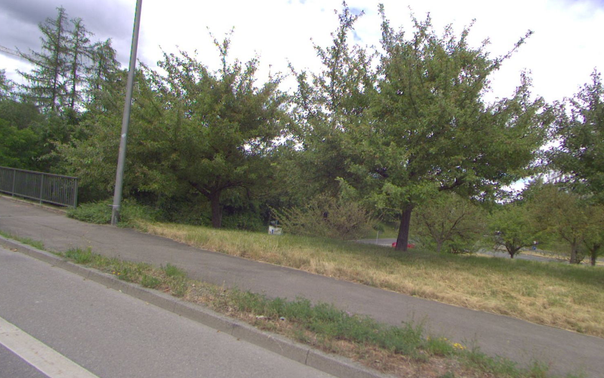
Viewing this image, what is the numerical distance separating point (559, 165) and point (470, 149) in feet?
11.1

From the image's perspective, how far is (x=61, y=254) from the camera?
701 centimetres

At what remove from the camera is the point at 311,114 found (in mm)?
10327

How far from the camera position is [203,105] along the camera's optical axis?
13.4m

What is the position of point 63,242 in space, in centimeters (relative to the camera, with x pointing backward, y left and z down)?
(-819, 467, 103)

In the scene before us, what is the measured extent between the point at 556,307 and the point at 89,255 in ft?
26.8

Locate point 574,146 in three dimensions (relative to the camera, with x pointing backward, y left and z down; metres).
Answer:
(-9.58, -6.76, -1.01)

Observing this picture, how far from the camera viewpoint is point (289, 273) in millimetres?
7797

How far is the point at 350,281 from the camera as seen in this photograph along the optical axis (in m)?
7.73

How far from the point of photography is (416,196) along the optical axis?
30.1ft

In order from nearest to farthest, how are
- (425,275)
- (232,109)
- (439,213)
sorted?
(425,275), (232,109), (439,213)

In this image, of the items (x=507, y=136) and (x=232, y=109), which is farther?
(x=232, y=109)

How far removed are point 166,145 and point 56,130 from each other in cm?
2555

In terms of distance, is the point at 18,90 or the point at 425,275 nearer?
the point at 425,275

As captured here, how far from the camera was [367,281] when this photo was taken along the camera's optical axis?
7.60 meters

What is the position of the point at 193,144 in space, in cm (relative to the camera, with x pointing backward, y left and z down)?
(-1377, 362, -141)

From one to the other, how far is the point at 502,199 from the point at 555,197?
38.4 ft

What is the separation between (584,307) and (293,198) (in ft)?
30.2

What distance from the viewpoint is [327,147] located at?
9.71m

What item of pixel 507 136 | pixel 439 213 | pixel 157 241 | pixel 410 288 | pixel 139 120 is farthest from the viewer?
pixel 439 213

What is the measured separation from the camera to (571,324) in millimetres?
6036

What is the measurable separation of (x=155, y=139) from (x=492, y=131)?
9.87 meters

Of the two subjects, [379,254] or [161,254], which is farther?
[379,254]
